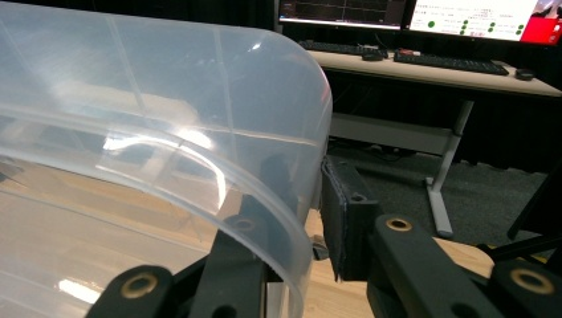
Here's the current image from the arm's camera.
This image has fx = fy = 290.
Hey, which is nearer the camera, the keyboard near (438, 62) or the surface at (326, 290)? The surface at (326, 290).
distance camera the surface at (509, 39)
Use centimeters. About 128.9 centimeters.
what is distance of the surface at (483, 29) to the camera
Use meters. About 1.295 meters.
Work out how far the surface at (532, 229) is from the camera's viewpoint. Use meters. About 1.067 meters.
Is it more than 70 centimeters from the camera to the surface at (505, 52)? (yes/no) Yes.
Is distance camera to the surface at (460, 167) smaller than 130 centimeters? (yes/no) No.
